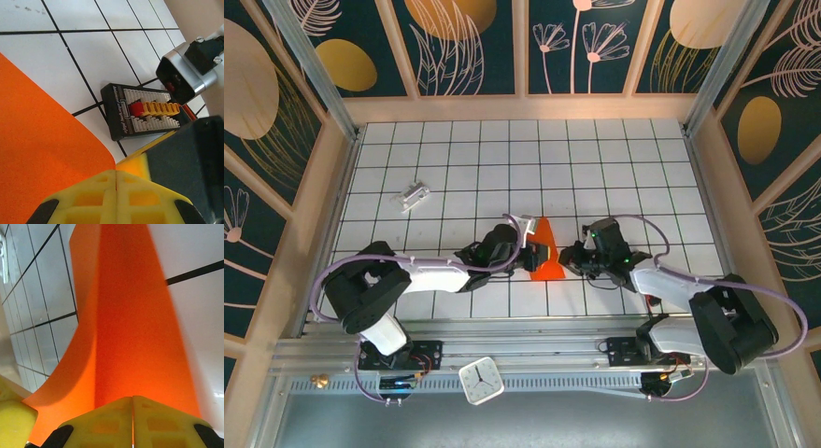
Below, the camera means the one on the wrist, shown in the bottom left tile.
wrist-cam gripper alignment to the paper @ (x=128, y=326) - 0.2 cm to the left, then 1.6 cm up
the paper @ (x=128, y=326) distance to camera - 14.4 cm
